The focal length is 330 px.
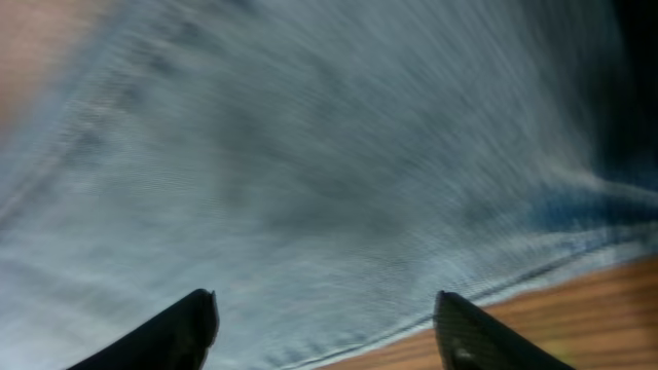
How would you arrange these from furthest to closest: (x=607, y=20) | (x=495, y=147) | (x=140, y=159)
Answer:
(x=140, y=159)
(x=495, y=147)
(x=607, y=20)

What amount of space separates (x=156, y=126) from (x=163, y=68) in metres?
0.019

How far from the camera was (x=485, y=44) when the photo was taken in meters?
0.071

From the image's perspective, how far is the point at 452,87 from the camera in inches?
3.05

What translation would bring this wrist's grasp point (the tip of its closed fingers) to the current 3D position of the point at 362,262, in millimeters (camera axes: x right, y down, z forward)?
(13, -6, 26)

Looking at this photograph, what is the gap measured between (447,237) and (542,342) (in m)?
0.074

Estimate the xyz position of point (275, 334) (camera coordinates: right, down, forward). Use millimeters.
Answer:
(-25, 75, 165)

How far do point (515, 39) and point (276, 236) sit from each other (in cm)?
9.1

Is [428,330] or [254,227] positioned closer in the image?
[254,227]

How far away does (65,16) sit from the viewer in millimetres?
81

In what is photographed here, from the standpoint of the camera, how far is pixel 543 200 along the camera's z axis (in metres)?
0.093

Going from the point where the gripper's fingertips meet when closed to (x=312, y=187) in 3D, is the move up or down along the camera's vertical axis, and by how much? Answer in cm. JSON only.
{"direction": "up", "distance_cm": 3.4}

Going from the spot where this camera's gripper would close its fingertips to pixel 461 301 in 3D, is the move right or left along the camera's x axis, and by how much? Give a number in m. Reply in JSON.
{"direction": "right", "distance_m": 0.034}

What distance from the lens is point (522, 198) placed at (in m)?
0.093

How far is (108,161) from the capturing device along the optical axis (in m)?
0.109

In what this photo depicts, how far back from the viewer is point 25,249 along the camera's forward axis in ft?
0.498

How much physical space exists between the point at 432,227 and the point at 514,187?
1.04 inches

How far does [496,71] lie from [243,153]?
6.9 cm

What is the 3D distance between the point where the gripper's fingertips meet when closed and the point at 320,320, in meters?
0.061

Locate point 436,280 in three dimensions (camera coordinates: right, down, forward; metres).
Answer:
(0.040, 0.035, 0.121)

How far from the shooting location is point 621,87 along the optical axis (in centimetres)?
7.2

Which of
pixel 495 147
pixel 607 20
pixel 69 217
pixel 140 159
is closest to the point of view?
pixel 607 20

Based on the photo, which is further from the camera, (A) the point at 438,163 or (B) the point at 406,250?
(B) the point at 406,250

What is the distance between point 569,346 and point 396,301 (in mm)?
74

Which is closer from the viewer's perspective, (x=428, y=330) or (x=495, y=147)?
(x=495, y=147)

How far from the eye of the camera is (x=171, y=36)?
3.15 inches

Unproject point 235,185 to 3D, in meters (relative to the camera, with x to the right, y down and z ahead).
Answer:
(-0.029, 0.001, 0.107)
